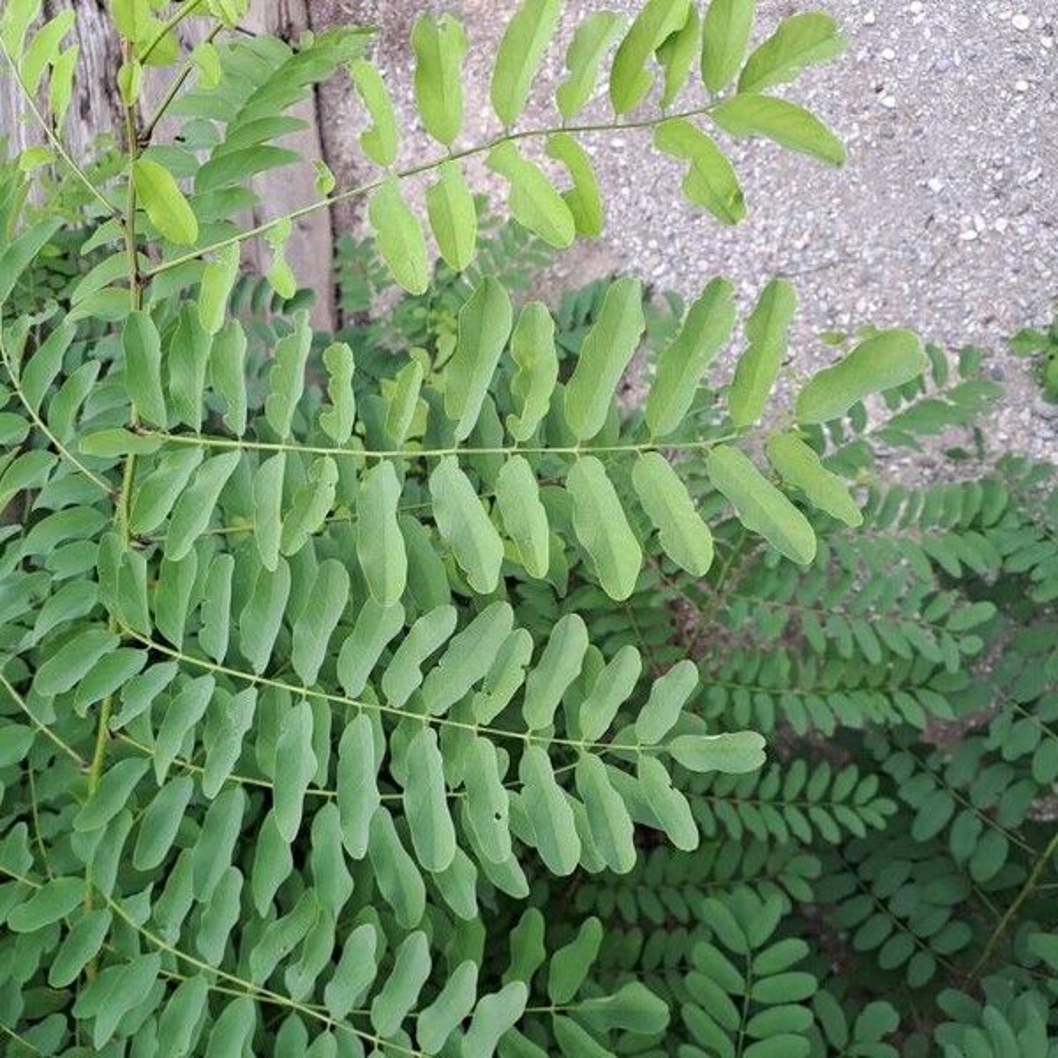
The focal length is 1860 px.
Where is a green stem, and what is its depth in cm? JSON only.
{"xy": [415, 173], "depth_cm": 47.3}
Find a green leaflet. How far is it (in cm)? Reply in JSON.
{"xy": [603, 358], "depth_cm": 47.5}
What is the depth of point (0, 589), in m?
0.58
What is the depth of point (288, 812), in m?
0.51
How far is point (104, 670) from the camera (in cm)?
53.5
